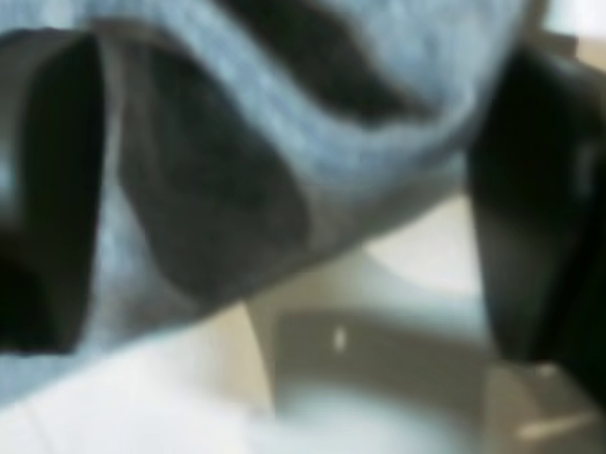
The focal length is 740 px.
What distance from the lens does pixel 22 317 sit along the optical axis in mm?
89

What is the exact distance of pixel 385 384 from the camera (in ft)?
0.46

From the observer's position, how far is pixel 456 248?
0.387 ft

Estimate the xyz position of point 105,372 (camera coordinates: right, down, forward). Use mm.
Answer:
(-44, 32, 167)

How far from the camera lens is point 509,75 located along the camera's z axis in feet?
0.32

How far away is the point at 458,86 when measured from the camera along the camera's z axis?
10.0 centimetres

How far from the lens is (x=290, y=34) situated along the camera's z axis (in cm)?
10.8

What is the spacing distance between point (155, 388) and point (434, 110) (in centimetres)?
9.2

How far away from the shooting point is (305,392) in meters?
0.15

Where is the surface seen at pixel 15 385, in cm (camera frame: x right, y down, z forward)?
(-7.0, 3.8, 18.2)

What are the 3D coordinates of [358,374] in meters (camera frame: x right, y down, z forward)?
(0.010, 0.027, 0.141)

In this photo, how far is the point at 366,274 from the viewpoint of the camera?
13.0 cm

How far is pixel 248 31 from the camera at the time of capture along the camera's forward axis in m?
0.11
